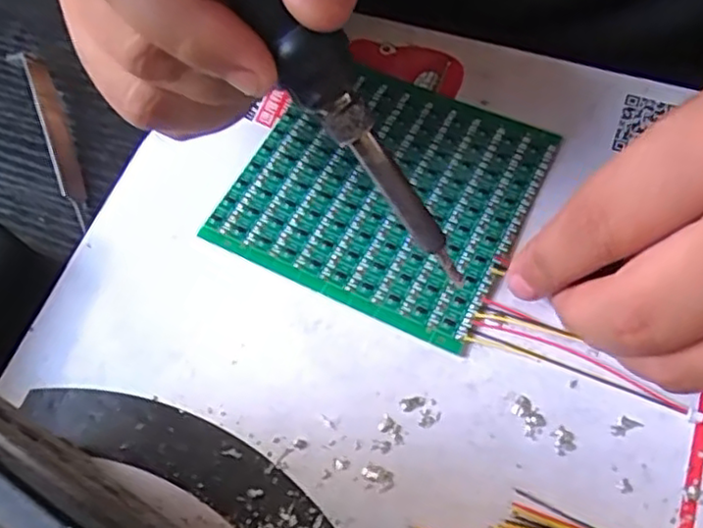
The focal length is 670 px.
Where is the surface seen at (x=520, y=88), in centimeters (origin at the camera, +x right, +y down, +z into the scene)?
(6.6, -6.8, 25.9)

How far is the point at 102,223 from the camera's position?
24.7cm

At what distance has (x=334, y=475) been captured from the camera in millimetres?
200

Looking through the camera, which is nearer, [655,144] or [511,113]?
[655,144]

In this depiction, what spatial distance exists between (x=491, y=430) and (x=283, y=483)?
0.210 ft

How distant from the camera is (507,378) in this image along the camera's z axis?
0.21m

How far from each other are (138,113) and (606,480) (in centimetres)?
16.6

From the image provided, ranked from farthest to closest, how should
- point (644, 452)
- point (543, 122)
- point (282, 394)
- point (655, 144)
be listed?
1. point (543, 122)
2. point (282, 394)
3. point (644, 452)
4. point (655, 144)

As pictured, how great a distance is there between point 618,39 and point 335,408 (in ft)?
0.72

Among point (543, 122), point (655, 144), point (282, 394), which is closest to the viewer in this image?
point (655, 144)

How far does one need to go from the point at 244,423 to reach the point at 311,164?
3.77 inches

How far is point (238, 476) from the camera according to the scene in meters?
0.20

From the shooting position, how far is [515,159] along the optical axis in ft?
0.80

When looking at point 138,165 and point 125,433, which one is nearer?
point 125,433

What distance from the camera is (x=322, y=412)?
0.21 meters

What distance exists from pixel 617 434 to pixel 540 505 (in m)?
0.03

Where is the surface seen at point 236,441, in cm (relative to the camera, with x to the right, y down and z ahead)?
(-3.5, 5.4, 20.9)

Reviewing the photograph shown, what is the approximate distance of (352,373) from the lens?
0.21 m

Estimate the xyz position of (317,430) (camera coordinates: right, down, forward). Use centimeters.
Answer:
(-1.0, 5.1, 20.7)

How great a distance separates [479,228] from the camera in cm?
23.1

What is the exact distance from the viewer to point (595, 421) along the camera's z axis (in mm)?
198

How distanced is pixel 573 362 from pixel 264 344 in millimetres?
99

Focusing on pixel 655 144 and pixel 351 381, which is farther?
pixel 351 381
